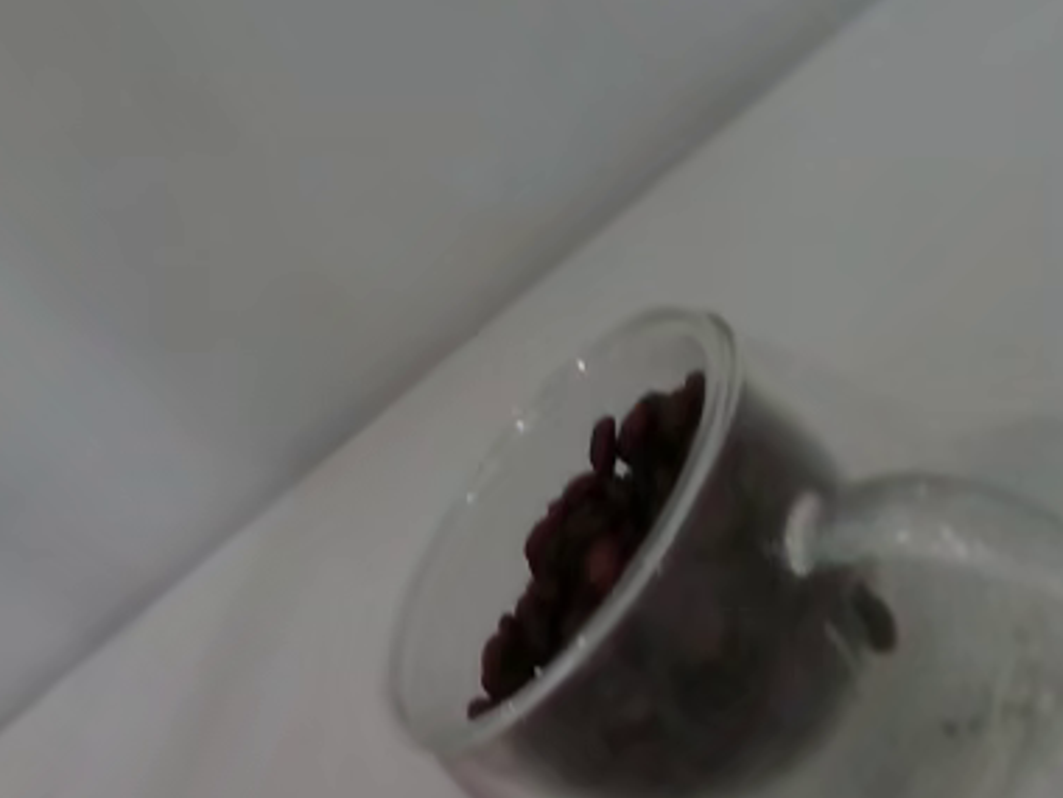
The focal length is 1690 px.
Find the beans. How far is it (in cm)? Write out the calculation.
Location: (594, 533)
Endpoints: (479, 715), (677, 383)
Apparent size = sqrt((677 - 479)^2 + (715 - 383)^2) = 387 px
Physical size: about 6.5 cm
Distance = focal length * physical size / apparent size = 1690 * 6.5 / 387 = 28.4 cm
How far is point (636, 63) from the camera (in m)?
0.557
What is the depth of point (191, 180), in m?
0.629
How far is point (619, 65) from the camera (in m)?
0.559
